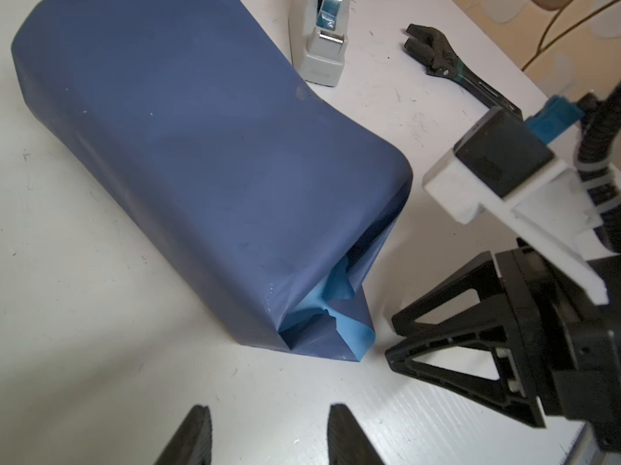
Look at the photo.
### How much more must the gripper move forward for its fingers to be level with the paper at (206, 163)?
Close to 10.6 centimetres.

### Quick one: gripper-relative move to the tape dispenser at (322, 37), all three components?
The move is 5.7 centimetres to the right, 13.7 centimetres up and 30.1 centimetres forward.

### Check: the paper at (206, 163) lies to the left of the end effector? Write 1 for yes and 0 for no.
1

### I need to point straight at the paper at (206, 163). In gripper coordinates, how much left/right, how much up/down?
To line the gripper up with the paper at (206, 163) in its own frame, it should move 3.3 centimetres to the left and 5.6 centimetres up.

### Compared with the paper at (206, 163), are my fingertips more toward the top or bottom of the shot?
The fingertips are nearer the bottom of the shot than the paper at (206, 163).

